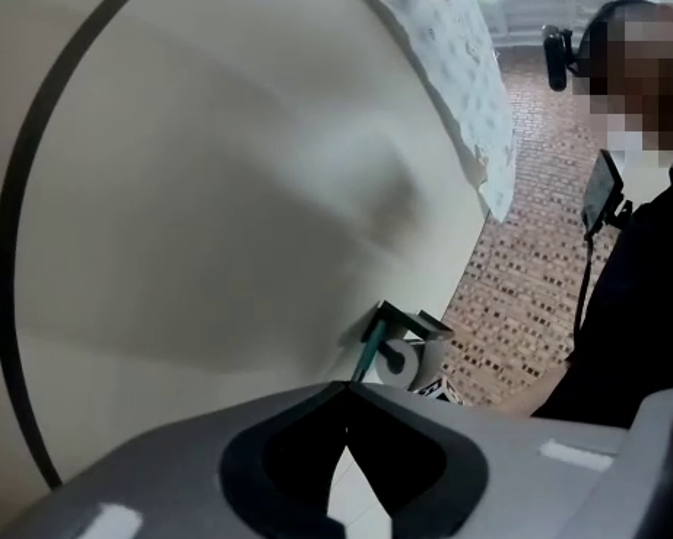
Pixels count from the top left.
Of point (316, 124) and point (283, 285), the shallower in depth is point (316, 124).
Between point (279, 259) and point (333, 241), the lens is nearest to point (279, 259).
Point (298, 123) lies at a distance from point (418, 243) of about 12.2 inches.
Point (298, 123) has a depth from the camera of 8.1 inches.
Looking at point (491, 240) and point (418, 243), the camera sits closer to point (418, 243).
